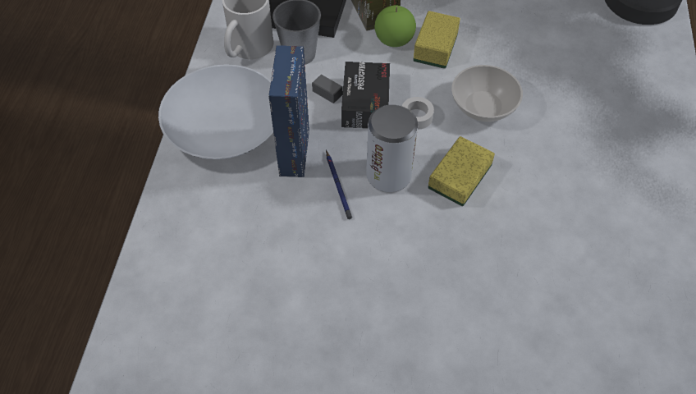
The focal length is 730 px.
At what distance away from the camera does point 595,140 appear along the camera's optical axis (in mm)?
1101

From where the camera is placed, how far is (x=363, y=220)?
1.021 meters

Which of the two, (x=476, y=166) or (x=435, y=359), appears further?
(x=476, y=166)

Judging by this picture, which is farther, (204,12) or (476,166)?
(204,12)

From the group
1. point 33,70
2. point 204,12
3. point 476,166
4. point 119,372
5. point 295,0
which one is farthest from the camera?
point 204,12

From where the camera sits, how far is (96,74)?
230.2 centimetres

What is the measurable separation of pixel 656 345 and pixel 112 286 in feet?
2.308

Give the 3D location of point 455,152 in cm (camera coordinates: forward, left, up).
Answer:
(105.1, -15.4, 6.5)

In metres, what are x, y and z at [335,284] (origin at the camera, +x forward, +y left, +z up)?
(0.965, 0.017, -0.116)

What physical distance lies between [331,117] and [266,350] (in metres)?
0.386

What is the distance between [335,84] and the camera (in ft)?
3.723

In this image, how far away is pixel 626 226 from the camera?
101.5 cm

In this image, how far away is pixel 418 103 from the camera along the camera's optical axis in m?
1.122

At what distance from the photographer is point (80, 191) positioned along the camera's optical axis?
205.1cm

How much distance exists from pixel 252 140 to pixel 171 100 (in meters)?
0.141

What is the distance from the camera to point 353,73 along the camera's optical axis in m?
1.124

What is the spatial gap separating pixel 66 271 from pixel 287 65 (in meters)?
1.223

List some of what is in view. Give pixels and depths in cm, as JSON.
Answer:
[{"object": "mug", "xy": [248, 29], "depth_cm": 114.0}, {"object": "sponge", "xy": [436, 39], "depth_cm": 116.6}, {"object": "block", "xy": [327, 89], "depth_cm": 112.9}]
